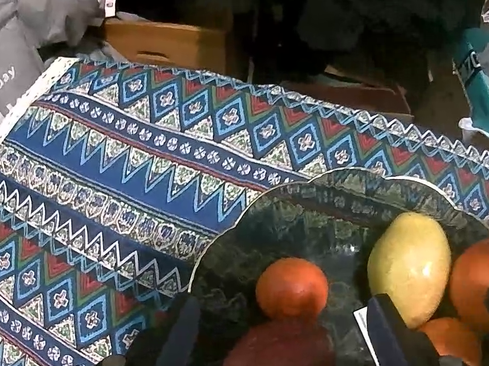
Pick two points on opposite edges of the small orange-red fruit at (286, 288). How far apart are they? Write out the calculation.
True span ≈ 4.7 cm
Opposite edges: (255, 291), (328, 285)
Span in the image = √((328 − 255)² + (291 − 285)²) = 73 px
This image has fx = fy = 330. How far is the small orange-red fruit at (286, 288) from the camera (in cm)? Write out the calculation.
Distance = focal length × true span / span in the image = 330 × 4.7 / 73 = 21.2 cm
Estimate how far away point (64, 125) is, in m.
0.258
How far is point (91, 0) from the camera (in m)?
0.491
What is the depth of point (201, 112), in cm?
28.6
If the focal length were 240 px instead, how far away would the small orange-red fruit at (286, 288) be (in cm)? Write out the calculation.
Distance = focal length × true span / span in the image = 240 × 4.7 / 73 = 15.5 cm
